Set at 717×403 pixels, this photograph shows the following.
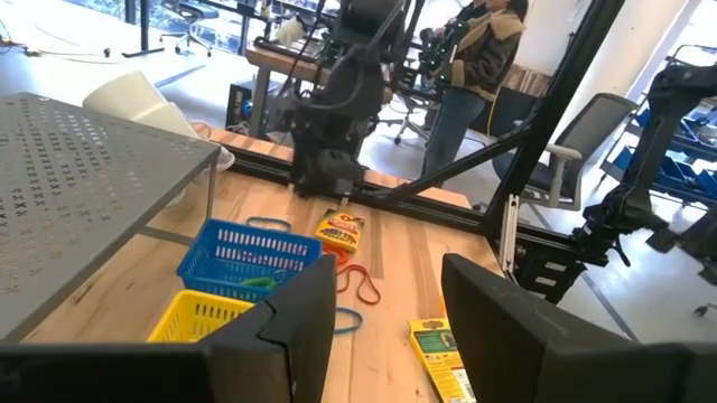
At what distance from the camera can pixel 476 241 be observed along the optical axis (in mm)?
744

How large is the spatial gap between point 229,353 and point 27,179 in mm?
358

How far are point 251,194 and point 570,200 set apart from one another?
2325 millimetres

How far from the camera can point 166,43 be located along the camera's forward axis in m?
3.96

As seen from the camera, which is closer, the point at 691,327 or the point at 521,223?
the point at 521,223

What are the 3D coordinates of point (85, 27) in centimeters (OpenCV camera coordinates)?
(-289.3, -186.8, 377.3)

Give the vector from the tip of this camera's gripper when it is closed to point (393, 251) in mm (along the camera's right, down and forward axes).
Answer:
(47, 61, 518)

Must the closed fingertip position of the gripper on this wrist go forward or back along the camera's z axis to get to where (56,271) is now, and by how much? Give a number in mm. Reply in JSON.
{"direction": "forward", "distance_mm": 112}

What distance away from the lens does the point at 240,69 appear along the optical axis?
13.263ft

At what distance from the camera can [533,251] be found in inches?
30.70

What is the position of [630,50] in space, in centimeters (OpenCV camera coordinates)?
(276.9, -158.4, 368.7)

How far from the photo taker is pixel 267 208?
2.078ft

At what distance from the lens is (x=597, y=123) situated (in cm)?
226.0

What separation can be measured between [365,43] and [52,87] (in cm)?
325.6

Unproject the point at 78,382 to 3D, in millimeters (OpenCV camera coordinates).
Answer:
(-28, 17, 35)

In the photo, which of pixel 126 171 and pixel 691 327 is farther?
pixel 691 327

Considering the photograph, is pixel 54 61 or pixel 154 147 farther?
pixel 54 61

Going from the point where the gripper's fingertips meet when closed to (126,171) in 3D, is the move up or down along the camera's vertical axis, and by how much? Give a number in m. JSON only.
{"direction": "up", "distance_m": 0.050}

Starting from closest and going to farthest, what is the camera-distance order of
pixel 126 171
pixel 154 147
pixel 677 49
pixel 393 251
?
pixel 126 171 < pixel 154 147 < pixel 393 251 < pixel 677 49

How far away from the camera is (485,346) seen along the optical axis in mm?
78

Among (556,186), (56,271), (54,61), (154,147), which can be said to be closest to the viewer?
(56,271)

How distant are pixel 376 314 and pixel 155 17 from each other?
4.56 m

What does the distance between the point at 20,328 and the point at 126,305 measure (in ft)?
0.72

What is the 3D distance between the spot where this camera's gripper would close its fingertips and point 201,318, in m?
0.32

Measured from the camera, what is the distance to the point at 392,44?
1.403 feet

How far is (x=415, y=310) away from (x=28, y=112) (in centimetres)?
51.1

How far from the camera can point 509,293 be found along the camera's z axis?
77 millimetres
